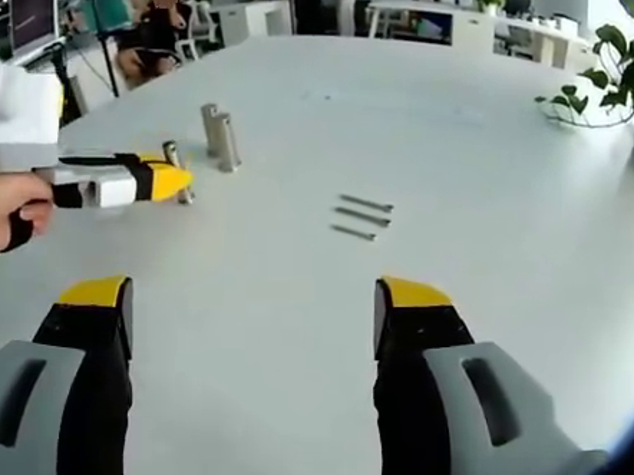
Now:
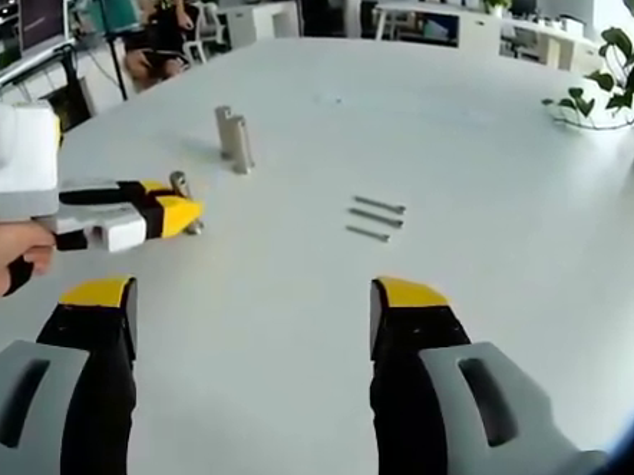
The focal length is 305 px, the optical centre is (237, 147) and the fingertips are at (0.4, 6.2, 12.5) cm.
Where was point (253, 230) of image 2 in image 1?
[238, 228]
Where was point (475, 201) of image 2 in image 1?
[465, 199]
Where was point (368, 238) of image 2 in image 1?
[354, 238]
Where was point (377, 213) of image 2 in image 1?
[365, 211]
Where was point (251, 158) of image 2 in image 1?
[237, 156]
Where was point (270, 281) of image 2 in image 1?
[255, 281]
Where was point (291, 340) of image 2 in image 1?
[279, 340]
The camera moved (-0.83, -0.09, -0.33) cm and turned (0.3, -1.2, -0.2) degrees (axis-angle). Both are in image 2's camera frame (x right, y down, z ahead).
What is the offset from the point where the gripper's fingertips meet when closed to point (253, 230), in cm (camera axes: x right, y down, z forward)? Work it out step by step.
Same point in image 1: (238, 228)
Lens distortion: small
With the camera's turn undone = (238, 228) rotated by (-0.3, 1.2, 0.2) degrees = (244, 230)
Parallax in x = 244 - 253 = -9 px, too small to triangulate
Depth ≈ 26.8 cm
Right of the camera ≈ 1.4 cm
Down from the camera ≈ 7.5 cm
From the fingertips = (right, down, depth) - fingertips = (1.4, 7.5, 26.8) - (0.4, 6.2, 12.5) = (1.0, 1.3, 14.3) cm
If I closed now, would that point be between the fingertips? no
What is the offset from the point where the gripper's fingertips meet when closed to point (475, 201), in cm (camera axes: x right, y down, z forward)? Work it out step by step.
Same point in image 1: (465, 199)
Lens distortion: too large to triangulate
Depth ≈ 23.3 cm
Right of the camera ≈ 23.7 cm
Down from the camera ≈ 5.5 cm
From the fingertips = (right, down, depth) - fingertips = (23.7, 5.5, 23.3) - (0.4, 6.2, 12.5) = (23.3, -0.7, 10.8) cm
If I closed now, would that point be between the fingertips? no
